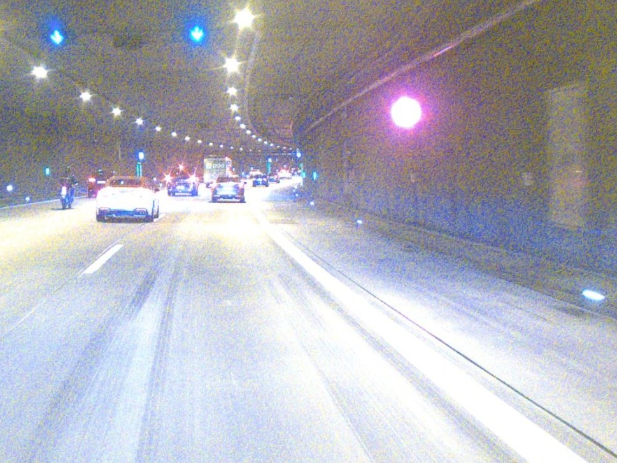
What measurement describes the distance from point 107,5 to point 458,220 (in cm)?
933

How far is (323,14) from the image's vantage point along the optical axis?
25145mm

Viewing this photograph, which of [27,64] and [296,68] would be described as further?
[296,68]

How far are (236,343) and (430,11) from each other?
570 inches

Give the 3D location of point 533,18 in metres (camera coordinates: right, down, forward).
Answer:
(3.74, -3.40, 17.43)

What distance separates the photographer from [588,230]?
15.5 metres

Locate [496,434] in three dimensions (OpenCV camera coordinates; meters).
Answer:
(1.13, 1.17, 6.46)

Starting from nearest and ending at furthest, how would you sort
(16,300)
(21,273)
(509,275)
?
(16,300) → (21,273) → (509,275)

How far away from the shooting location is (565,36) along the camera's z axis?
16.0 metres

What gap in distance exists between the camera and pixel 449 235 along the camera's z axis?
24117 mm

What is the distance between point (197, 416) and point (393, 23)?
2132 cm

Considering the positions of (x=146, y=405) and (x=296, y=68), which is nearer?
(x=146, y=405)

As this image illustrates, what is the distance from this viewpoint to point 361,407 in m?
6.94

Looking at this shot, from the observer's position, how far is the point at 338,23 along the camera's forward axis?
2642 centimetres

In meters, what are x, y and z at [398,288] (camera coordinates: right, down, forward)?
(1.22, 0.74, 14.37)

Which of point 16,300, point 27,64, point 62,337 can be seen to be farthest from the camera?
point 27,64

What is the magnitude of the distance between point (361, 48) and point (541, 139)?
1558 centimetres

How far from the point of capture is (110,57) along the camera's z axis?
106ft

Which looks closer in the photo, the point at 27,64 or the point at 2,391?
the point at 2,391

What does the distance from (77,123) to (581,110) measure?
183 feet

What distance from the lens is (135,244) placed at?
21687 mm

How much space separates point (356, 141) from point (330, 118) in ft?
29.4

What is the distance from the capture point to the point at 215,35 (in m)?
27.9
